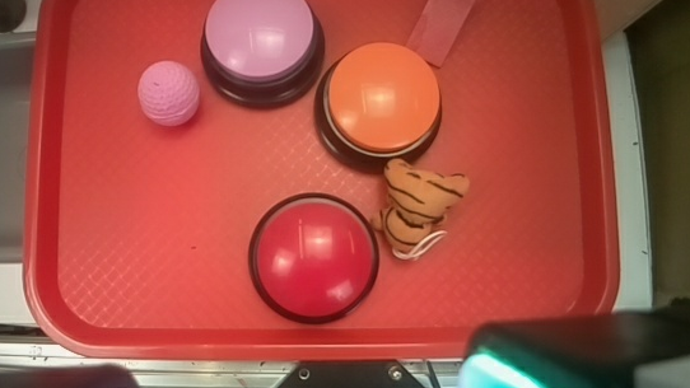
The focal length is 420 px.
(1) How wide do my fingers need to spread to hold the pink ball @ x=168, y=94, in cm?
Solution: 3.9 centimeters
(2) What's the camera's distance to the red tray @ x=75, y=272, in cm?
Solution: 28.7 centimeters
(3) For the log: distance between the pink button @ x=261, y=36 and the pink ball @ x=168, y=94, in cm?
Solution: 7.0 centimeters
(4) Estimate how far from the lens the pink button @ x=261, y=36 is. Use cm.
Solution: 26.3 centimeters
